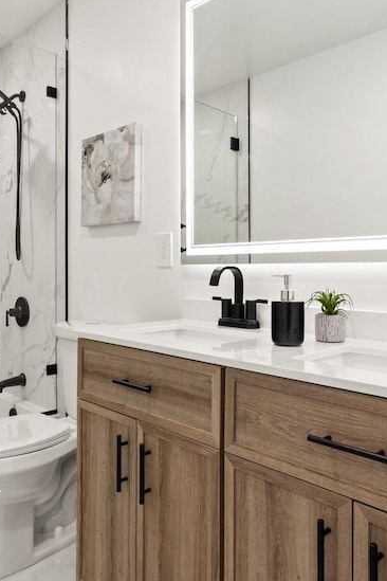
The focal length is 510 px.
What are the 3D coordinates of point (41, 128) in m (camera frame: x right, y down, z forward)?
(-0.76, -0.81, 2.53)

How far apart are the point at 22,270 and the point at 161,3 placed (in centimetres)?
142

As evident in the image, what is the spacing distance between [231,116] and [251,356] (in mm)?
943

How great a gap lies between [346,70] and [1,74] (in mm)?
2100

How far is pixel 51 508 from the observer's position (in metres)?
2.10

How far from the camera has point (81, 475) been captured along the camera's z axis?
1.56m

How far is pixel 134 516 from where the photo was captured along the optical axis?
136 cm

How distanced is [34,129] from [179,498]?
2025mm

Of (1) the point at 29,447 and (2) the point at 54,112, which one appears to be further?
(2) the point at 54,112

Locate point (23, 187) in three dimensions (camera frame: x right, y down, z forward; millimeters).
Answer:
(-875, -530, 2616)

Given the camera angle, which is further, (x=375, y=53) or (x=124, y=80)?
(x=124, y=80)

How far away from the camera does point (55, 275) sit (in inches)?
97.8

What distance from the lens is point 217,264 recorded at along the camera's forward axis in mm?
1746

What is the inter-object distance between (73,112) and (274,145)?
122 cm

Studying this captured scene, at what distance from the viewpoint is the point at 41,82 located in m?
2.54

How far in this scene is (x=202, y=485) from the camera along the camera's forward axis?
1.17 meters

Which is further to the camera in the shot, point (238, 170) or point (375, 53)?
point (238, 170)

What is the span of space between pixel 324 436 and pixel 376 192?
0.73m

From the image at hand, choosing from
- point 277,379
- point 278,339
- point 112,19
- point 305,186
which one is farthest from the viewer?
point 112,19

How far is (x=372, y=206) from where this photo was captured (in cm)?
137

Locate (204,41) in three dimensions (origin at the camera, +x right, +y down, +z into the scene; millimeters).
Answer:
(39, -878, 1785)

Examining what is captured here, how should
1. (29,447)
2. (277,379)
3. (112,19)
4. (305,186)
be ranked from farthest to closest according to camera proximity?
(112,19)
(29,447)
(305,186)
(277,379)

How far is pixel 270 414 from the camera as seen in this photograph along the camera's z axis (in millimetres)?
1023
